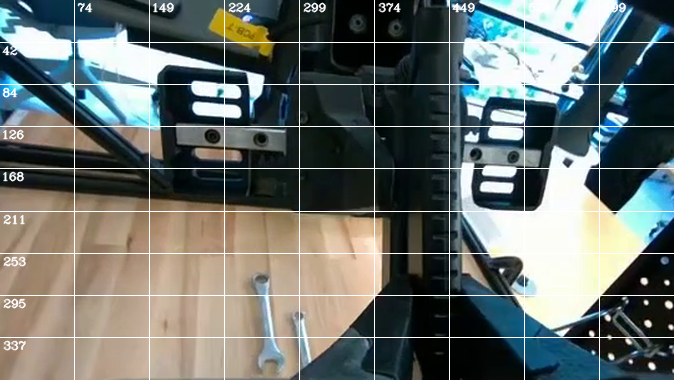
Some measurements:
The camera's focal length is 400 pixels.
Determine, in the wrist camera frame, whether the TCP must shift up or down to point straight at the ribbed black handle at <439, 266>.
up
